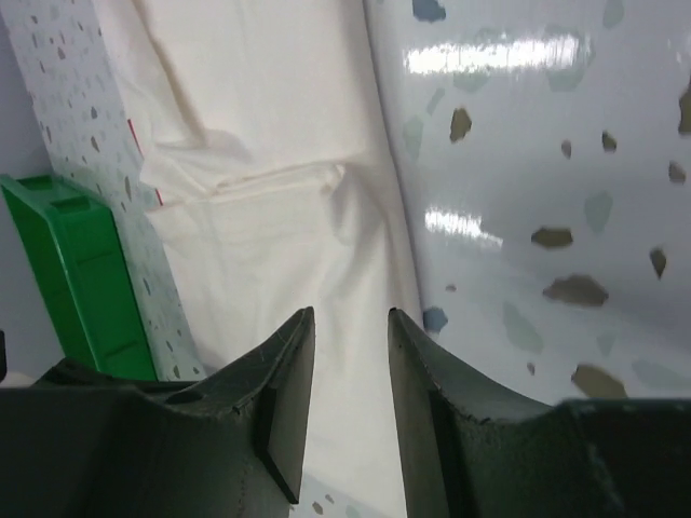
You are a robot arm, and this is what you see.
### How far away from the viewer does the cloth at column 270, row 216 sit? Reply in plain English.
The cloth at column 270, row 216 sits about 9.1 in away.

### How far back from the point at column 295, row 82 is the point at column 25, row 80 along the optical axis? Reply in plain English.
Approximately 13.3 in.

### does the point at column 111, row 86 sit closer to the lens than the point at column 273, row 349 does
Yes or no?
no

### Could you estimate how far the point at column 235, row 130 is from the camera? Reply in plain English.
That's 9.5 in.

